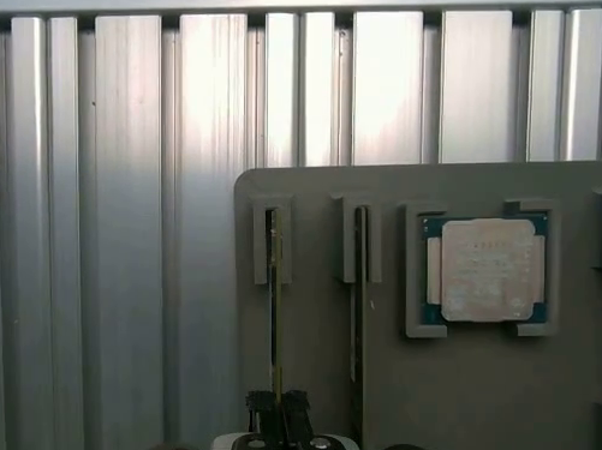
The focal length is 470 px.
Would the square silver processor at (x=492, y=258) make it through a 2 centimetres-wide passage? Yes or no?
No.
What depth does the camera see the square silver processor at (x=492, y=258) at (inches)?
Estimated at 7.8 inches.
